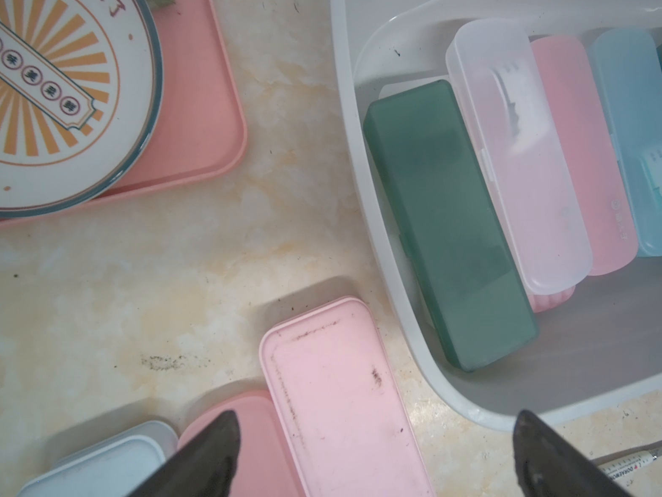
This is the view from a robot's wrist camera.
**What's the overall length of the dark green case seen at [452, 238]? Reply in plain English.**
I make the dark green case seen at [452, 238] about 19.3 centimetres.

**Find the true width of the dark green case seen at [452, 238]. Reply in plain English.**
It measures about 7.3 centimetres.

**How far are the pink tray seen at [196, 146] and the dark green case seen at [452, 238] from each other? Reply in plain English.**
They're about 21.6 centimetres apart.

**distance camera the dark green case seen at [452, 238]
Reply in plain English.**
Estimated at 20.6 centimetres.

